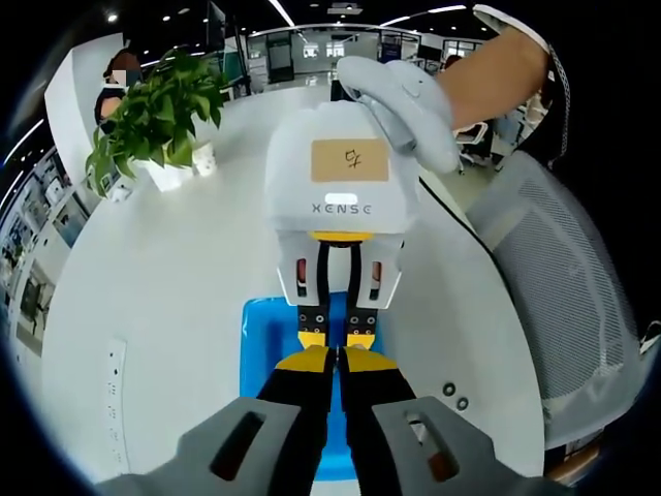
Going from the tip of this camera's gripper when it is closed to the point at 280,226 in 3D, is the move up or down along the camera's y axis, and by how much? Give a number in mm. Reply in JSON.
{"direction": "up", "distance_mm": 67}

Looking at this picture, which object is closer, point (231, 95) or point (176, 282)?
point (176, 282)

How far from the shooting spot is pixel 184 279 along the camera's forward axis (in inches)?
10.44

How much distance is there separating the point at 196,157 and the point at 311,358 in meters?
0.506

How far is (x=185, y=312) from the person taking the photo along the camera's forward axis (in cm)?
23.2

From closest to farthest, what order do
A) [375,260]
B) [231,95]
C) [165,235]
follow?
[375,260] → [165,235] → [231,95]

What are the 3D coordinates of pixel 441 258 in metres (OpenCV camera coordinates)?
(0.149, 0.014, 0.279)

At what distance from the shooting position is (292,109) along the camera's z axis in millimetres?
784

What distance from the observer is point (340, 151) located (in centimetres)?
6.8

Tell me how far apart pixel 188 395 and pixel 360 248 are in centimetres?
25.0

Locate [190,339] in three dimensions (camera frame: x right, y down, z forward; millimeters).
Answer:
(-178, 112, 210)

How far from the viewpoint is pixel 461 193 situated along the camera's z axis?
153.9 cm

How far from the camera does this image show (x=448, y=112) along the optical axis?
0.062m

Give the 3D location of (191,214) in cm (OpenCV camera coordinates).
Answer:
(-28.0, -6.8, 35.7)

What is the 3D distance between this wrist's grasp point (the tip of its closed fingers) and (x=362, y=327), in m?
0.038

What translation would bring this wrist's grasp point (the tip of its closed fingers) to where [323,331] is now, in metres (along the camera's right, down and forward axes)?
(-0.012, 0.001, 0.036)

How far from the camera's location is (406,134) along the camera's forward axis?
0.071 m

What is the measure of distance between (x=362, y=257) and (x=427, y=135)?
90 mm

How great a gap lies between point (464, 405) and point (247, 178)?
524 mm

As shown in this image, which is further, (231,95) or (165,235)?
(231,95)

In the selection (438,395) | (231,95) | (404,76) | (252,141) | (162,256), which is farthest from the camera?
(231,95)

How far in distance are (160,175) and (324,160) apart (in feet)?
1.832

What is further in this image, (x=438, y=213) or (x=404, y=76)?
(x=438, y=213)

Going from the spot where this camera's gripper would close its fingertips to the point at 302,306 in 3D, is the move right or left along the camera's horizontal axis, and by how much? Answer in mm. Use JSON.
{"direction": "left", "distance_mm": 27}

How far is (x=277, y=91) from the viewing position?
1196 millimetres

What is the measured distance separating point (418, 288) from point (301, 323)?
0.163 meters

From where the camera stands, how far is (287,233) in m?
0.139
